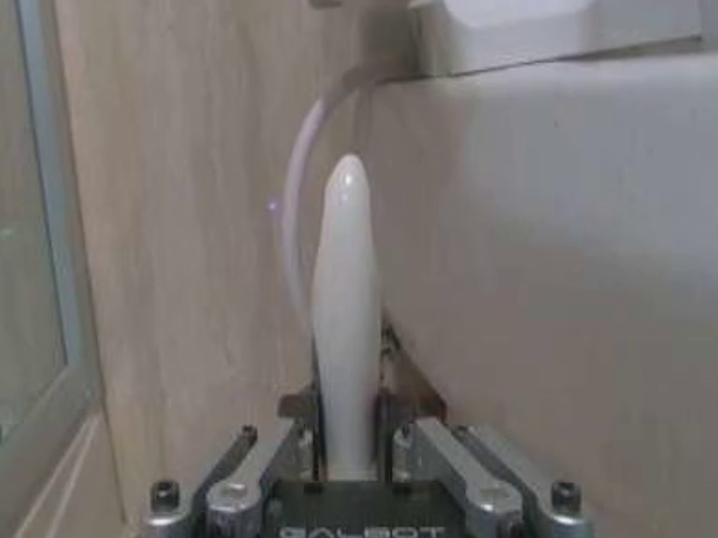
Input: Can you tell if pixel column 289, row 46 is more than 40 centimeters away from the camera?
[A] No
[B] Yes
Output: [B]
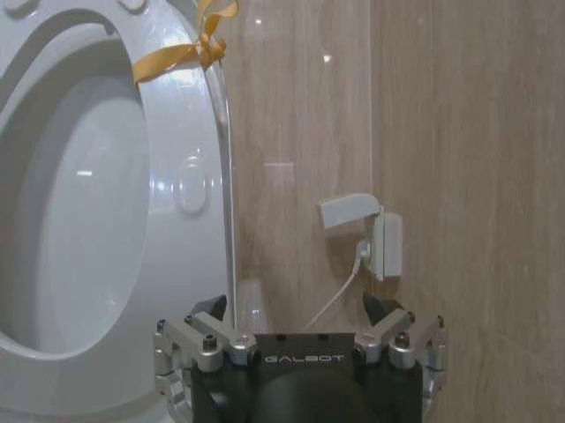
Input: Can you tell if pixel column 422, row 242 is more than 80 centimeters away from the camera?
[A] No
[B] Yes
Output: [A]
